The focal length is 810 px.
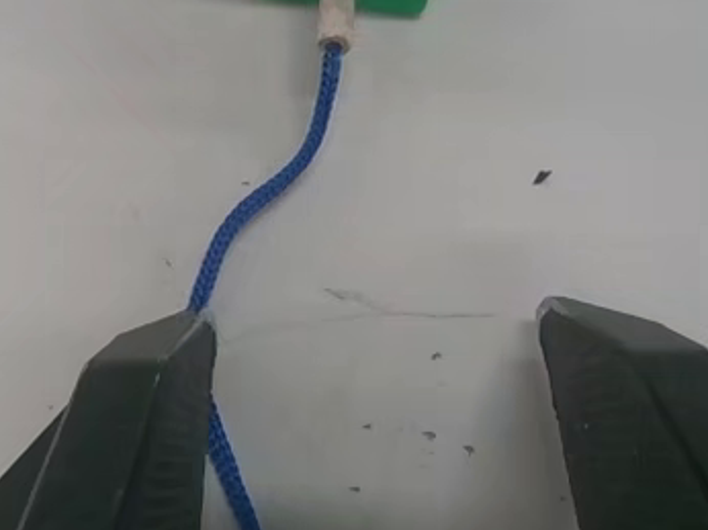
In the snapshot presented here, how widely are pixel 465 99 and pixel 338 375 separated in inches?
1.84

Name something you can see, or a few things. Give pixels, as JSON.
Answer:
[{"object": "lace", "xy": [244, 205]}]

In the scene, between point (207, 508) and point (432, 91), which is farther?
point (432, 91)

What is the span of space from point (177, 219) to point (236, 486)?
3.6 cm

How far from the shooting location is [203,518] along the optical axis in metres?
0.092

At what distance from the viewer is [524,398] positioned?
0.333 ft

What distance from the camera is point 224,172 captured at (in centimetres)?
11.1

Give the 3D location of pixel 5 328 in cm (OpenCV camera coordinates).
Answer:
(-4.4, 0.8, 9.9)

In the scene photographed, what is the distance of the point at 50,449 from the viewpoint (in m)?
0.068

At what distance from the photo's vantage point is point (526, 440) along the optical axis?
0.099m

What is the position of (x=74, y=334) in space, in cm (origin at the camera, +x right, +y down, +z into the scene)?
(-3.5, 0.9, 10.0)

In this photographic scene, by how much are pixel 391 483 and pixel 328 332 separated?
0.020 metres

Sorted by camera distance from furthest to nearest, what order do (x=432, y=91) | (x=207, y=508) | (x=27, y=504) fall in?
1. (x=432, y=91)
2. (x=207, y=508)
3. (x=27, y=504)

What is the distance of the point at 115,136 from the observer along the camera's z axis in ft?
0.369

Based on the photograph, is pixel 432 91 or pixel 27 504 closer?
pixel 27 504

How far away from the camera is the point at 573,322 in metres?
0.086

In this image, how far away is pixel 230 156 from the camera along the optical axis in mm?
112

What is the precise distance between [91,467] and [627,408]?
4.7cm
